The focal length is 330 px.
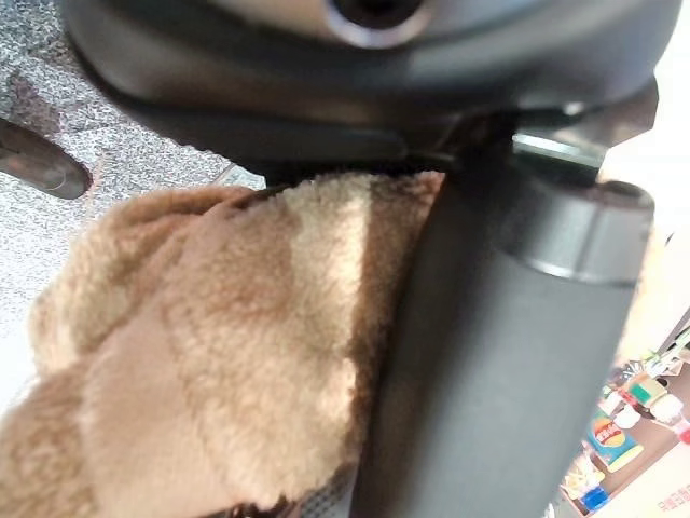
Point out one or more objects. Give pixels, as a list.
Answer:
- cloth [205, 356]

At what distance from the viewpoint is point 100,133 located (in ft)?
1.67

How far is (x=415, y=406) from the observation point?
0.07 meters

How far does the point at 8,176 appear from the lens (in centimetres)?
47.9

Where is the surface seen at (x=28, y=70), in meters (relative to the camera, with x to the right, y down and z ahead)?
(-0.450, -0.274, 0.432)

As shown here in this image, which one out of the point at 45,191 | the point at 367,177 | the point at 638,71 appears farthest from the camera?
the point at 45,191

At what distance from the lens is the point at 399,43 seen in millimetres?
42

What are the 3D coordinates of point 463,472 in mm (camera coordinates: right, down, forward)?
(20, 39, 66)

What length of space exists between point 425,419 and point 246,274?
0.05 m

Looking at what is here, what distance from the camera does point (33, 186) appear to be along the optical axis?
1.602 ft

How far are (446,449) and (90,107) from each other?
658 mm

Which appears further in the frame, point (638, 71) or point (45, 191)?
point (45, 191)

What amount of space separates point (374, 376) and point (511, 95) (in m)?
0.06

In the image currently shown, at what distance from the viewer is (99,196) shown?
0.55 meters

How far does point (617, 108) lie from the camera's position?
50mm

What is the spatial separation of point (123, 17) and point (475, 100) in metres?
0.05

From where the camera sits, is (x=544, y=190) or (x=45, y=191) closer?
(x=544, y=190)

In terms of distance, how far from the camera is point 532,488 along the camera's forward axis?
6.6 cm
